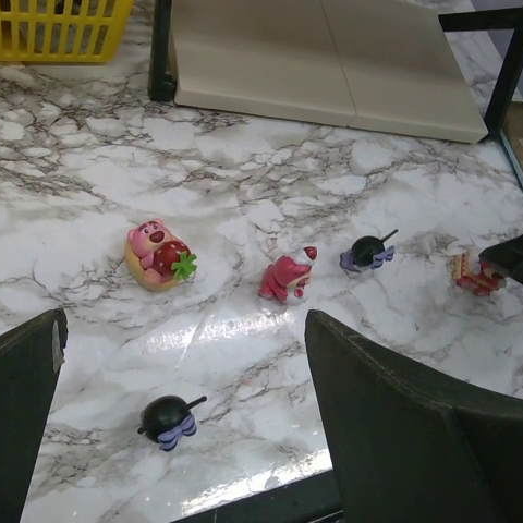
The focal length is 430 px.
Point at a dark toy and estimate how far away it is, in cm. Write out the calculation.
Pixel: (367, 253)
Edges: (340, 259), (394, 247)
Size in the image = √((394 - 340)² + (259 - 247)²) = 55 px
Physical size ≈ 5.6 cm
Distance = focal length · physical size / size in the image = 430 · 5.6 / 55 = 43.8 cm
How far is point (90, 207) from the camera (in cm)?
39.9
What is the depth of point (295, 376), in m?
0.404
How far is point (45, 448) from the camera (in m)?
0.319
